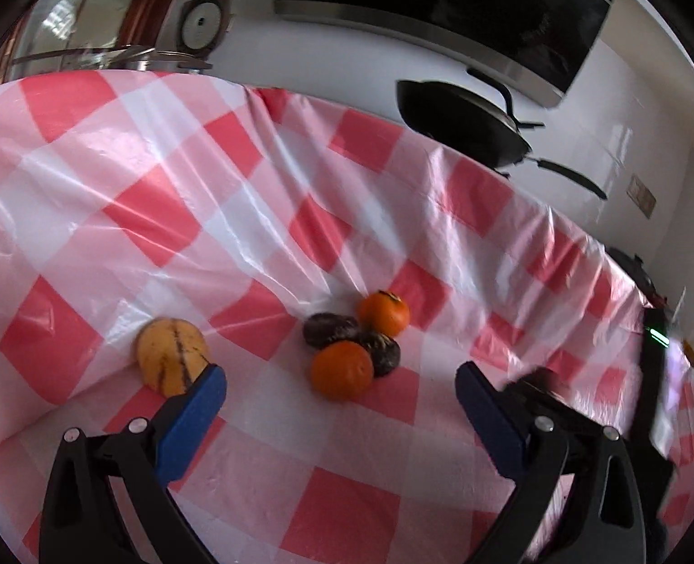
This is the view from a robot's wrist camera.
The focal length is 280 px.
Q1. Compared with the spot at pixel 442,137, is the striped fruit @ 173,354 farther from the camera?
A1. No.

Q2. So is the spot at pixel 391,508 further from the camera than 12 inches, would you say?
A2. No.

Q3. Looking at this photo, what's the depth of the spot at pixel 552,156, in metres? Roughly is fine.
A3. 0.63 metres.

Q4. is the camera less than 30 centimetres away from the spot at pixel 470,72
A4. No.

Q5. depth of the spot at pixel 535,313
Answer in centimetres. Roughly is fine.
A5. 25 centimetres.

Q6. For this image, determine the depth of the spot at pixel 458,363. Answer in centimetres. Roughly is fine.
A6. 25 centimetres.

